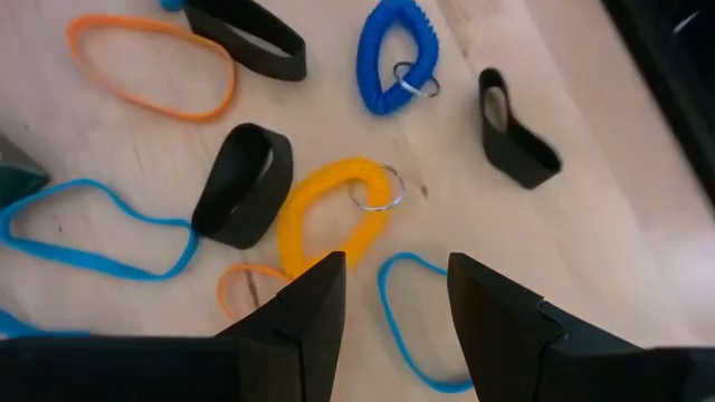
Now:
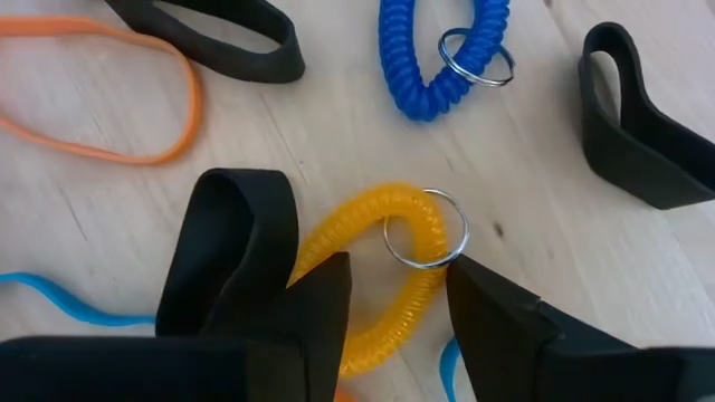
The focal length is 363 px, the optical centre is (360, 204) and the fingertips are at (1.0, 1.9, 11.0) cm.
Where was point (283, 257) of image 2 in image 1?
[281, 187]
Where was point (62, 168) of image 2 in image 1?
[131, 116]
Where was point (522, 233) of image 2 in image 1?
[439, 195]
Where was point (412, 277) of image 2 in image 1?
[366, 217]
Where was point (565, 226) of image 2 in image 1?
[468, 193]
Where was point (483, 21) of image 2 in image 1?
[422, 58]
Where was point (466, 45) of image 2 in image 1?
[410, 71]
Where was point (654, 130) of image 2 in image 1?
[525, 139]
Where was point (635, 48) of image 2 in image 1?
[510, 87]
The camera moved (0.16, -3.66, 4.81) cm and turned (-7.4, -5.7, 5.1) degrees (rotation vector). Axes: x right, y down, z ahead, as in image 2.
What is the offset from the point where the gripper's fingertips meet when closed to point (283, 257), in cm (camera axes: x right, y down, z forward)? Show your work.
Match in image 1: (281, 187)
Lens distortion: small
Without the rotation = (281, 187) rotated by (7.4, 5.7, -5.1) degrees = (314, 146)
Shift in y = 146 - 257 = -111 px
Pixels from centre = 146 - 204 = -58 px
Depth = (focal length × move down - pixels from centre × move ahead) / shift = (363 × (-3.66) - (-58) × 4.81) / (-111) = (-1328.58 - (-278.98)) / (-111) = -1049.6 / (-111) = 9.5 cm
Right of the camera = (x - centre x) × depth / focal length = (283 - 360) × 9.5 / 363 = -2.0 cm
Down from the camera = (y - centre y) × depth / focal length = (257 - 204) × 9.5 / 363 = 1.4 cm
From the fingertips = (right, down, depth) - fingertips = (-2.0, 1.4, 9.5) - (1.0, 1.9, 11.0) = (-3.0, -0.5, -1.5) cm
Between the fingers? maybe
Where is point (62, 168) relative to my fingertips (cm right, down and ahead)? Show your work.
Match in image 1: (131, 116)
Lens distortion: small
Without the rotation = (131, 116) rotated by (7.4, 5.7, -5.1) degrees = (163, 90)
Shift in x = 163 - 62 = 101 px
Pixels from centre = 163 - 360 = -197 px
Depth = (focal length × move right - pixels from centre × move ahead) / shift = (363 × 0.16 - (-197) × 4.81) / 101 = (58.08 - (-947.57)) / 101 = 1005.65 / 101 = 10.0 cm
Right of the camera ≈ -8.4 cm
Down from the camera ≈ -1.0 cm
From the fingertips = (right, down, depth) - fingertips = (-8.4, -1.0, 10.0) - (1.0, 1.9, 11.0) = (-9.4, -2.9, -1.0) cm
Between the fingers? no
